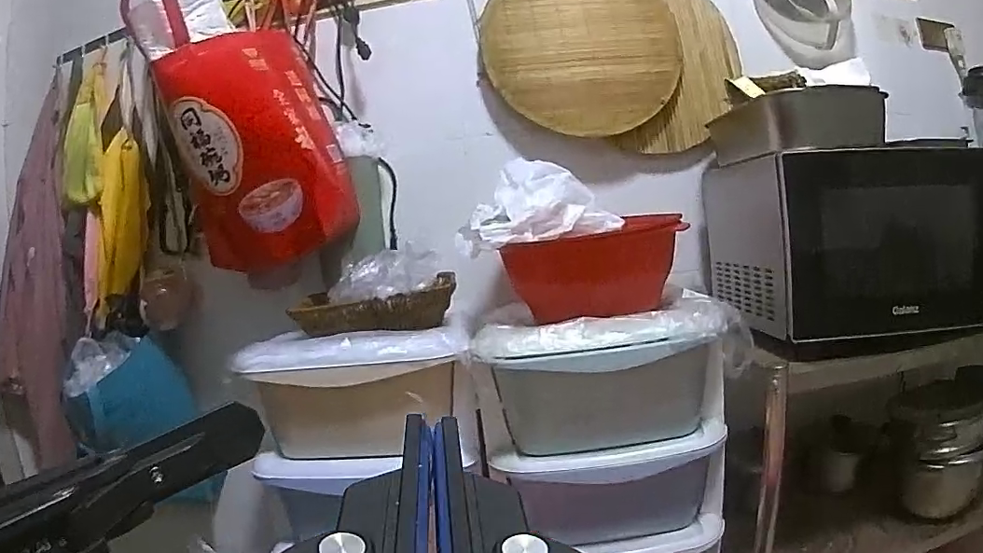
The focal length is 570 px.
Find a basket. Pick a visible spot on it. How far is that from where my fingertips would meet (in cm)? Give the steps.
Where the fingertips would meet: pixel (433, 451), depth: about 12.9 cm
Basket: pixel (422, 309), depth: about 82.2 cm
Ahead = object depth - fingertip depth = 82.2 - 12.9 = 69.3 cm
Right of the fingertips: about -1.1 cm
Down from the fingertips: about -1.4 cm
Straight-line distance = sqrt(ahead^2 + right^2 + down^2) = sqrt(69.3^2 + (-1.1)^2 + (-1.4)^2) = 69.3 cm
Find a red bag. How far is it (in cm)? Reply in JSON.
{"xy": [260, 153], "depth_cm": 85.0}
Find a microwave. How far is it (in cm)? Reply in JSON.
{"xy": [836, 250], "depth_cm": 62.6}
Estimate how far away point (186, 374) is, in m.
1.138
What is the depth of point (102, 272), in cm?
102.8
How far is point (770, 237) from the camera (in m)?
0.702
